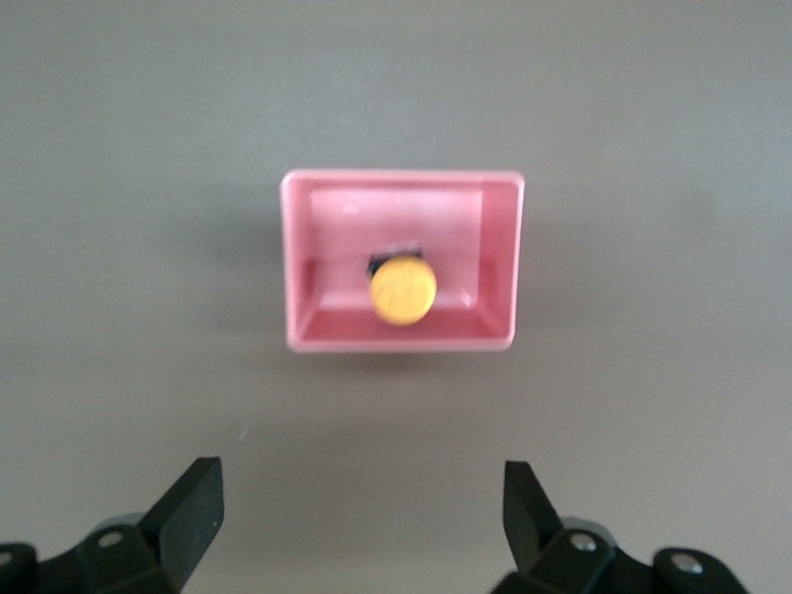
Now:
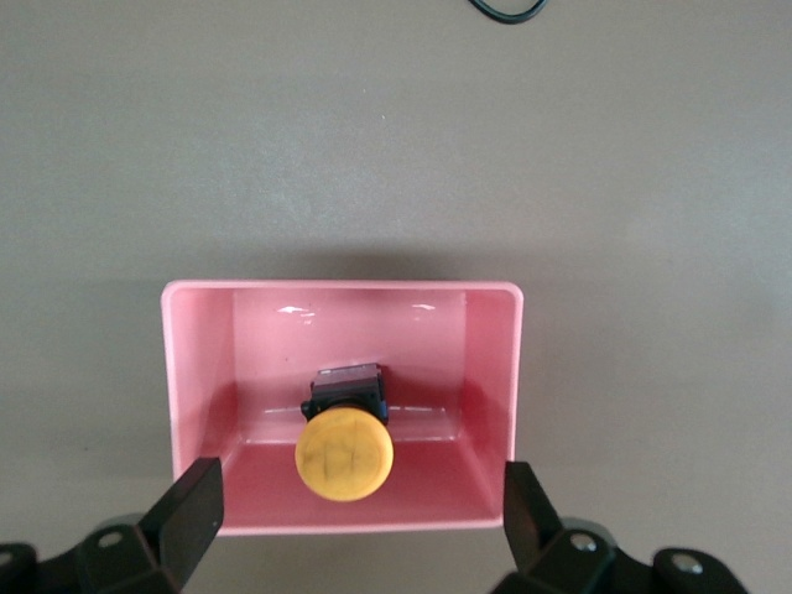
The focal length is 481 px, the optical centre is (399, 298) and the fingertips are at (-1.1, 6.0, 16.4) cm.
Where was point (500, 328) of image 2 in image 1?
[507, 210]
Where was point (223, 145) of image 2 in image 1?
[303, 80]
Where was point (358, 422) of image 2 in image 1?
[413, 266]
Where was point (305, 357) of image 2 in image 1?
[364, 240]
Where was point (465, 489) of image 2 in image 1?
[481, 329]
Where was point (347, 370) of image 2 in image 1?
[396, 248]
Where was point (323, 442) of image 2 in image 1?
[390, 279]
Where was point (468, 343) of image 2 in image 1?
[483, 227]
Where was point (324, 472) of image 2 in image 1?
[390, 300]
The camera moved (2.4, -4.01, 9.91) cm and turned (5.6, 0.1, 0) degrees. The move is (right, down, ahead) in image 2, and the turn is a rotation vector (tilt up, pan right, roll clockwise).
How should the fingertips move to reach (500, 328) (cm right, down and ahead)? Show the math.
Same point in image 1: (507, 210)
Lens distortion: small
Corrected for the turn = (507, 210) rotated by (-5.6, -0.1, 0) degrees = (505, 258)
Parallax in y = 258 − 328 = -70 px
Pixels from centre = 258 − 298 = -40 px
Depth = (focal length × move down − pixels from centre × move ahead) ÷ parallax = (481 × (-4.01) − (-40) × 9.91) ÷ (-70) = (-1928.81 − (-396.4)) ÷ (-70) = -1532.41 ÷ (-70) = 21.9 cm
Right of the camera = (x − centre x) × depth ÷ focal length = (500 − 399) × 21.9 ÷ 481 = 4.6 cm
Down from the camera = (y − centre y) × depth ÷ focal length = (328 − 298) × 21.9 ÷ 481 = 1.4 cm
From the fingertips = (right, down, depth) − fingertips = (4.6, 1.4, 21.9) − (-1.1, 6.0, 16.4) = (5.7, -4.6, 5.5) cm
Between the fingers? no
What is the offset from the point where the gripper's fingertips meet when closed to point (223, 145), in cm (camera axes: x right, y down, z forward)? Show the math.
Same point in image 1: (303, 80)
Lens distortion: small
Corrected for the turn = (303, 80) rotated by (-5.6, -0.1, 0) degrees = (306, 134)
Parallax in x = 306 − 223 = 83 px
Pixels from centre = 306 − 399 = -93 px
Depth = (focal length × move right − pixels from centre × move ahead) ÷ parallax = (481 × 2.4 − (-93) × 9.91) ÷ 83 = (1154.4 − (-921.63)) ÷ 83 = 2076.03 ÷ 83 = 25.0 cm
Right of the camera = (x − centre x) × depth ÷ focal length = (223 − 399) × 25.0 ÷ 481 = -9.1 cm
Down from the camera = (y − centre y) × depth ÷ focal length = (145 − 298) × 25.0 ÷ 481 = -8.0 cm
From the fingertips = (right, down, depth) − fingertips = (-9.1, -8.0, 25.0) − (-1.1, 6.0, 16.4) = (-8.0, -14.0, 8.6) cm
Between the fingers? no
